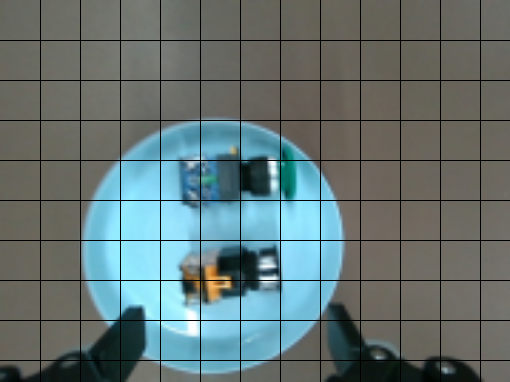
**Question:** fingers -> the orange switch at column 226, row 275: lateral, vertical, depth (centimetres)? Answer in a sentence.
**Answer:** Expressed in the hand's own frame, the displacement to the orange switch at column 226, row 275 is 1.0 cm left, 0.5 cm up and 4.1 cm forward.

